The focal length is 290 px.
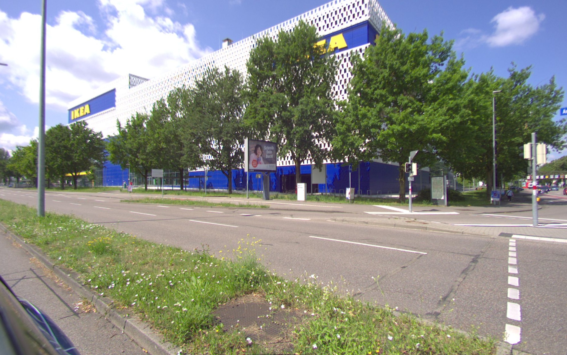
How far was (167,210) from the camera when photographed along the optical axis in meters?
19.8

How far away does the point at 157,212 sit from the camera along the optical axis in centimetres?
1755

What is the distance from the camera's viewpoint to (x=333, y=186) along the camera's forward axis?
147 ft

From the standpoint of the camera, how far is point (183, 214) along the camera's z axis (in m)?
16.0

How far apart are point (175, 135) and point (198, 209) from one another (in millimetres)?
25314

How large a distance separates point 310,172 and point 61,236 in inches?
1620

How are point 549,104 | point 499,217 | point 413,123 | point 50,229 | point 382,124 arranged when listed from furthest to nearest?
point 549,104
point 382,124
point 413,123
point 499,217
point 50,229

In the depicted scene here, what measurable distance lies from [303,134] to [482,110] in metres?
14.2

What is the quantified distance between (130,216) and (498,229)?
15.8 meters

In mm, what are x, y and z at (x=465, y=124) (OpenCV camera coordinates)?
(14945, -4041, 23629)

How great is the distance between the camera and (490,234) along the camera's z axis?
8.33 metres

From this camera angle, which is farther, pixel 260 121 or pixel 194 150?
pixel 194 150

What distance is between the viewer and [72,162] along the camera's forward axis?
62608 millimetres

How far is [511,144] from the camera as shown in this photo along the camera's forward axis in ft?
96.2

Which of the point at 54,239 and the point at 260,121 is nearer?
the point at 54,239

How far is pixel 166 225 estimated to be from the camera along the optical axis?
11.0 meters

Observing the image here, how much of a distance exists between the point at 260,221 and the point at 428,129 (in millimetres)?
15847

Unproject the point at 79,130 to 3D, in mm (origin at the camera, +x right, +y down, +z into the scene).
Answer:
(-44908, -10058, 66307)

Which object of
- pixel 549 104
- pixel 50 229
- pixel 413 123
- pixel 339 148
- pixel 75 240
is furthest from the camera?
pixel 549 104

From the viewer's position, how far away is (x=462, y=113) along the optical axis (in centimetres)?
2095

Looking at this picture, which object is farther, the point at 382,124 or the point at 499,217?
the point at 382,124

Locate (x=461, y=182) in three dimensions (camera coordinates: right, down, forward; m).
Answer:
(27.01, 0.79, 43.69)

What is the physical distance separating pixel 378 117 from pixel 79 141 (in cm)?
6467
